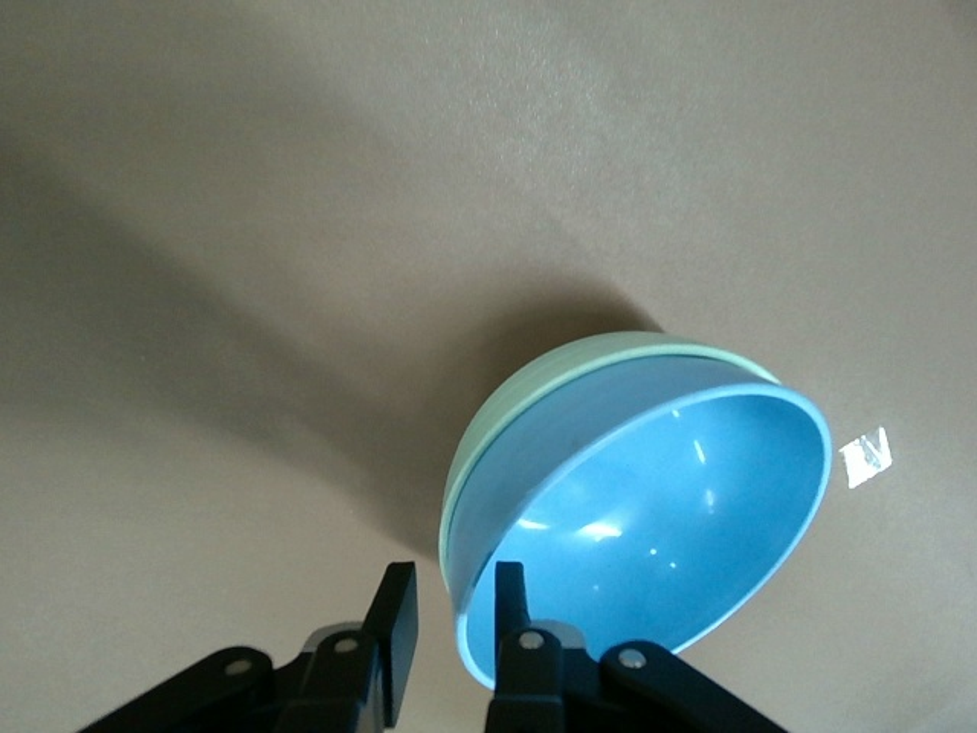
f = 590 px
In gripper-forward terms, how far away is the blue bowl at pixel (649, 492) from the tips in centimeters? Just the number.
8.6
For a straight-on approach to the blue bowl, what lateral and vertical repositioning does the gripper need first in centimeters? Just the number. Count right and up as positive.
7.6, 0.4
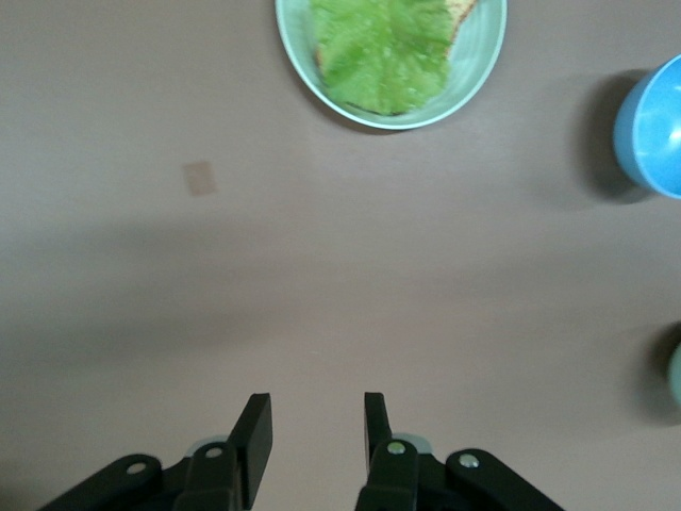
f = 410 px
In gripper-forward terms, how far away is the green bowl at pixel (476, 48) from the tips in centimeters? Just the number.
22.9
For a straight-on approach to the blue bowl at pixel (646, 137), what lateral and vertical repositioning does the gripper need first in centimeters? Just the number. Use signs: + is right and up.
31.8, 16.4
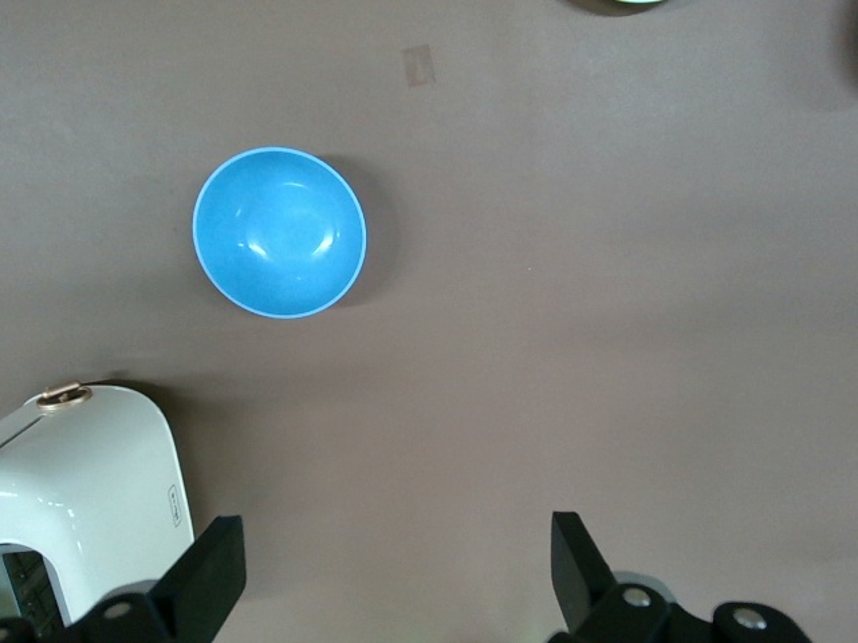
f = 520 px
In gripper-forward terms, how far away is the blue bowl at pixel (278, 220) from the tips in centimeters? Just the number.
29.6
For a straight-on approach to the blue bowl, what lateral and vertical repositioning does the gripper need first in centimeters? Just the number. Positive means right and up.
-12.4, 12.9
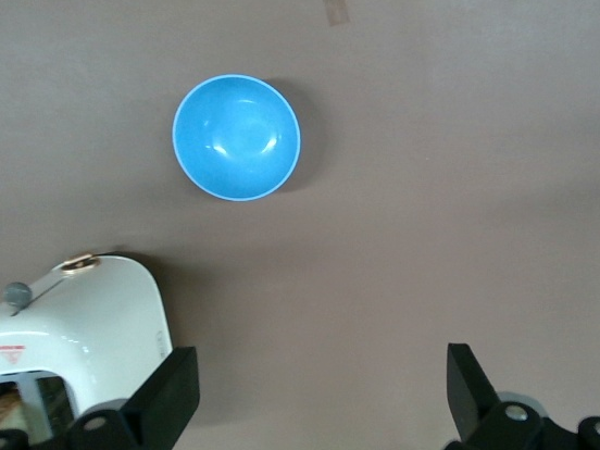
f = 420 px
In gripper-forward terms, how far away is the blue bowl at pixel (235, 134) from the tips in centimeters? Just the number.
33.5
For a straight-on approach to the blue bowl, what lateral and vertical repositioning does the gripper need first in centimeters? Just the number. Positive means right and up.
-12.5, 10.3
